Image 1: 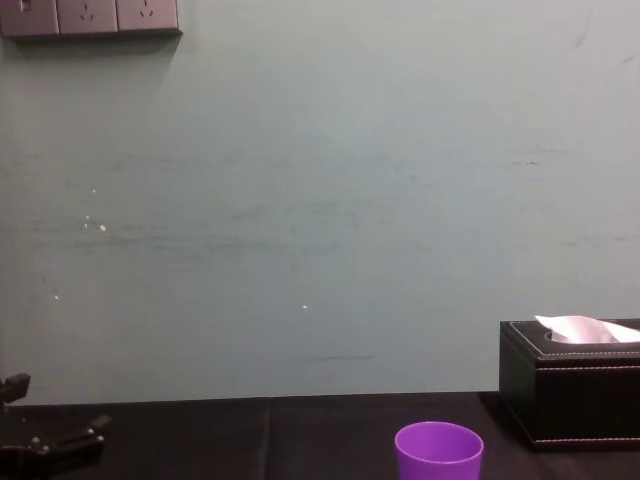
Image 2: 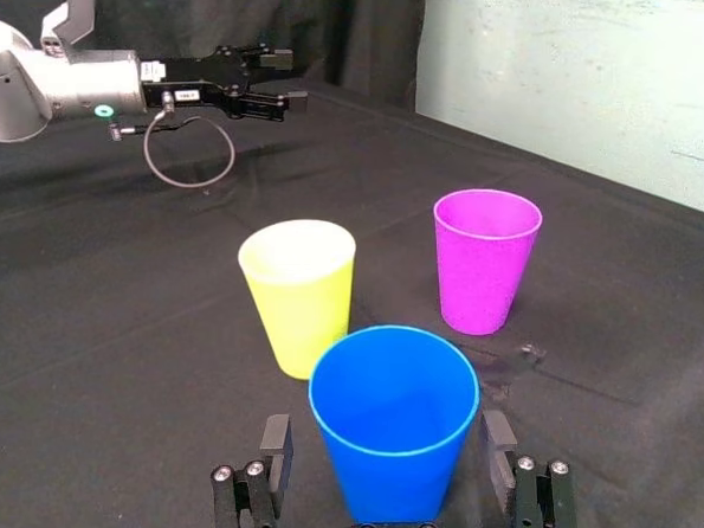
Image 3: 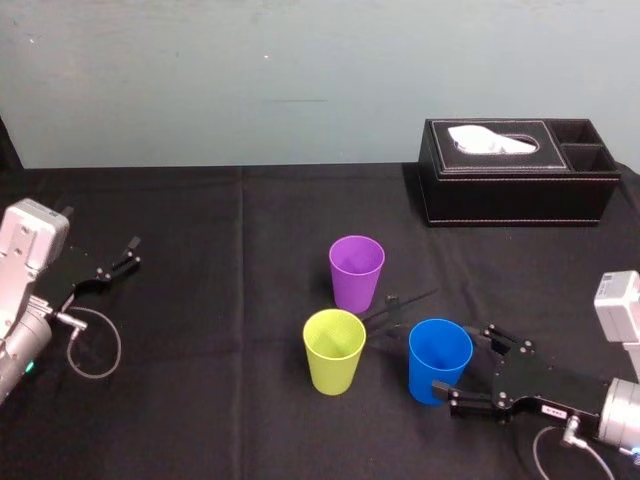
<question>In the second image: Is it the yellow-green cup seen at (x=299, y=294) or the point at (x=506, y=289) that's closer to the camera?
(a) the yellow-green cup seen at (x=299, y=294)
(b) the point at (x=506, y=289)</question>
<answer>(a) the yellow-green cup seen at (x=299, y=294)</answer>
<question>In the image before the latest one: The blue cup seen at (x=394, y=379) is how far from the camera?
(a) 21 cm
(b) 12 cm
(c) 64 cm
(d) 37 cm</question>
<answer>(a) 21 cm</answer>
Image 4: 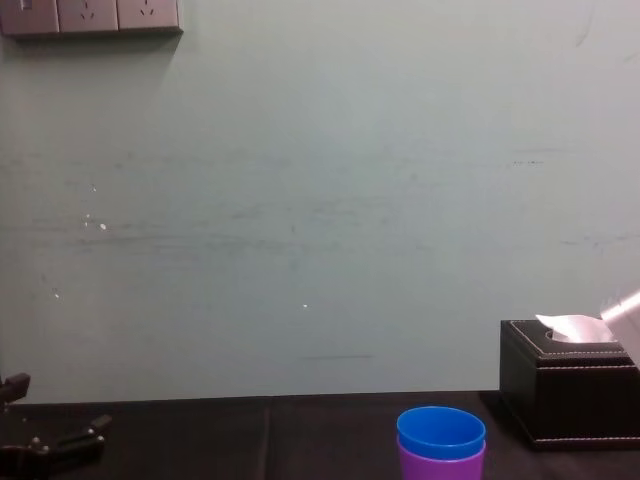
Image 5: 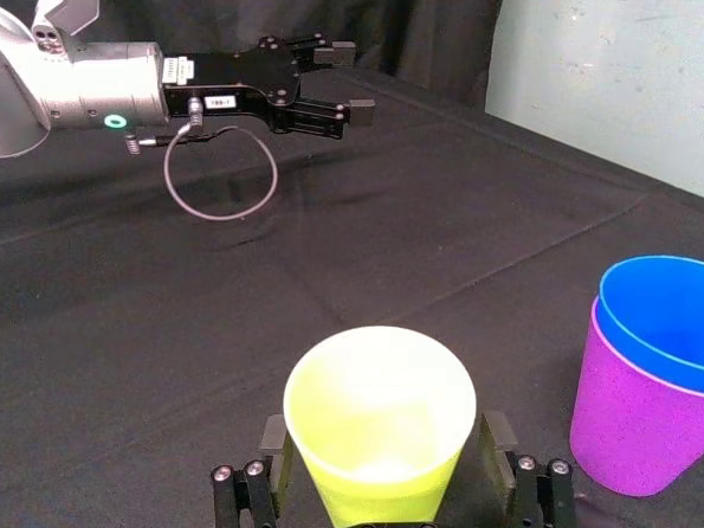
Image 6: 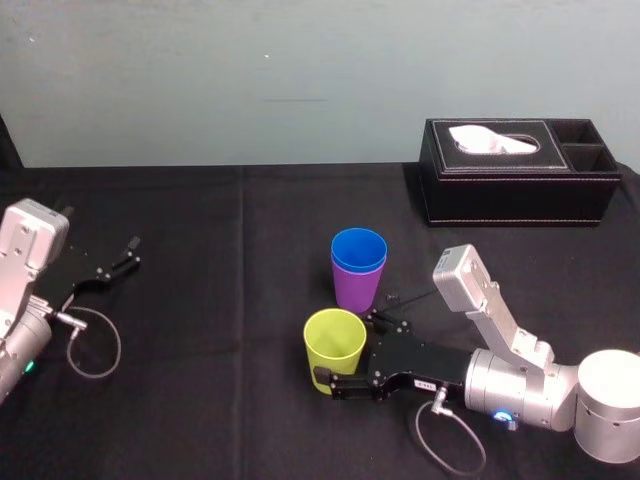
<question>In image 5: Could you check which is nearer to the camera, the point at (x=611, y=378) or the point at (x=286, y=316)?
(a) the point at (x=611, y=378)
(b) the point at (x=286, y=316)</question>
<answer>(a) the point at (x=611, y=378)</answer>
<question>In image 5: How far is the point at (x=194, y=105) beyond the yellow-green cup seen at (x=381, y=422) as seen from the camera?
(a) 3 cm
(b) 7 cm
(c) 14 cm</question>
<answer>(c) 14 cm</answer>
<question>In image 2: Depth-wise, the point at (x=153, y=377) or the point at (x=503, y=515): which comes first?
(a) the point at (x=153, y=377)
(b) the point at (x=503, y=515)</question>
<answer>(b) the point at (x=503, y=515)</answer>
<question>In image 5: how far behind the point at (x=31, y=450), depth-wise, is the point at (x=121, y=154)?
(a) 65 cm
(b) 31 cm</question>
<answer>(b) 31 cm</answer>
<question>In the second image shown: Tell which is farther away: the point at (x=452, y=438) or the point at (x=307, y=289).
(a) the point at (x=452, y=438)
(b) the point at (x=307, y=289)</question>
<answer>(b) the point at (x=307, y=289)</answer>
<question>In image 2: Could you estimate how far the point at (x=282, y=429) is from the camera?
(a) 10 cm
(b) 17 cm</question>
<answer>(b) 17 cm</answer>
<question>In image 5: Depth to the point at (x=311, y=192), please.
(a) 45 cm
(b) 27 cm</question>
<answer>(a) 45 cm</answer>
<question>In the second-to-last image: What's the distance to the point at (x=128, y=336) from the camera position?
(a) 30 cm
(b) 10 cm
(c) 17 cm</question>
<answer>(a) 30 cm</answer>
